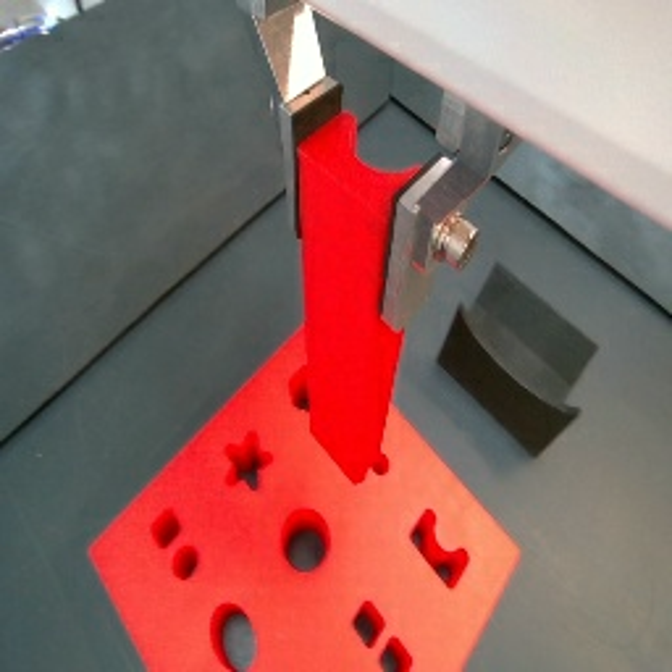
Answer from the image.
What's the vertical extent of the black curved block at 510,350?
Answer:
63 mm
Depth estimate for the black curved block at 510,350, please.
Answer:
438 mm
